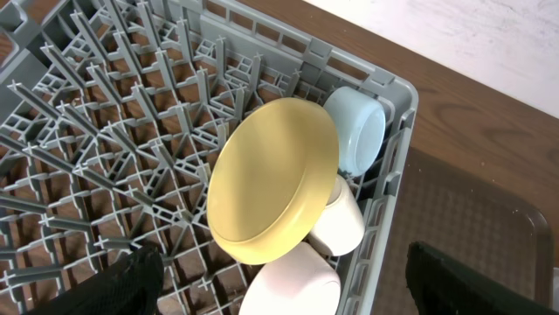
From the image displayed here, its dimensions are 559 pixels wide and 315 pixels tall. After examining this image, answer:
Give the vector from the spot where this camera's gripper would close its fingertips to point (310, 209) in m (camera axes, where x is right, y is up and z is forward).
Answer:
(0.025, -0.008, 0.137)

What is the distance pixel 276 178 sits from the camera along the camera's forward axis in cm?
26.0

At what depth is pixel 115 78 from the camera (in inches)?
15.74

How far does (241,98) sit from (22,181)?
0.938ft

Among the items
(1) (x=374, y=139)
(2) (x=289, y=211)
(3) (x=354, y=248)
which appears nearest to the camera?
(2) (x=289, y=211)

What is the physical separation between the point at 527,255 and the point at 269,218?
18.13 inches

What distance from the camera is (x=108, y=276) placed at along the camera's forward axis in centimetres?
7.6

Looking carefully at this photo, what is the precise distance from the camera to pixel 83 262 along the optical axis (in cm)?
33.1

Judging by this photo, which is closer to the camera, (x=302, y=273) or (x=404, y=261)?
(x=302, y=273)

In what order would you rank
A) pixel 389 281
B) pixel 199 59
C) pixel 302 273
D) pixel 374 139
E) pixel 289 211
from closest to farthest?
1. pixel 289 211
2. pixel 302 273
3. pixel 374 139
4. pixel 389 281
5. pixel 199 59

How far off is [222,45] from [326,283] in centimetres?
31.6

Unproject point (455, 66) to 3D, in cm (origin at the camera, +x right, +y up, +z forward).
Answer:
(33.2, 17.6, 53.7)

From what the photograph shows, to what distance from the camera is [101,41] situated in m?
0.404

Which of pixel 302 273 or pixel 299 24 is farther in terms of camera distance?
pixel 299 24

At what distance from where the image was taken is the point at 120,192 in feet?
1.162

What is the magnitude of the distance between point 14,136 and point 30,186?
0.226ft

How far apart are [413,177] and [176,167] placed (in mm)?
358

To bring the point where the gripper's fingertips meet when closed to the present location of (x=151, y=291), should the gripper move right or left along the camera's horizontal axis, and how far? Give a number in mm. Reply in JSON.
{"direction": "left", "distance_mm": 43}

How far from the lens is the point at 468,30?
46.7 centimetres

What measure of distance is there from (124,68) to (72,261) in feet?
0.871

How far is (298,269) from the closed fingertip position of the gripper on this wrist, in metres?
0.187

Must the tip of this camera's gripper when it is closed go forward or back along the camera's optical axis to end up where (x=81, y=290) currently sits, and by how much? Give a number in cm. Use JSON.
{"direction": "back", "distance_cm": 2.7}

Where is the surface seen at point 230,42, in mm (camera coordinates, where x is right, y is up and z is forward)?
(-77, 174, 426)

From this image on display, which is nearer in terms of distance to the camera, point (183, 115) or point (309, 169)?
point (309, 169)

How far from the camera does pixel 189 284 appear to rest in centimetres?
33.9

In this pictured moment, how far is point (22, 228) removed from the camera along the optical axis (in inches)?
13.18

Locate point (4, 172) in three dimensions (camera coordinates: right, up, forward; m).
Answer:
(-0.340, -0.018, 0.346)
